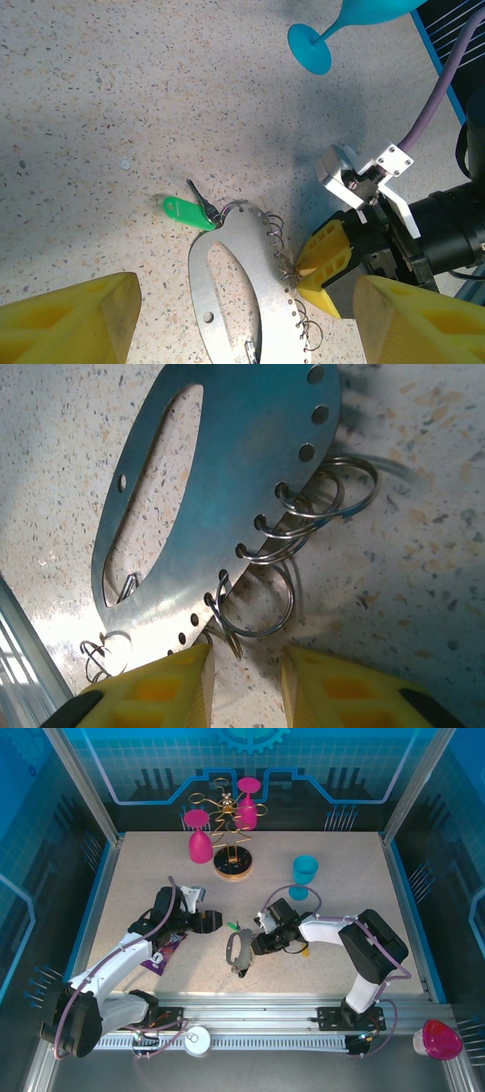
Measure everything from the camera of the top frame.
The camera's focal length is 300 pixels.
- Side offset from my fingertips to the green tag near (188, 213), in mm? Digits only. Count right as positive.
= -46
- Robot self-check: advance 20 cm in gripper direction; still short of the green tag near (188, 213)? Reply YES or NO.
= NO
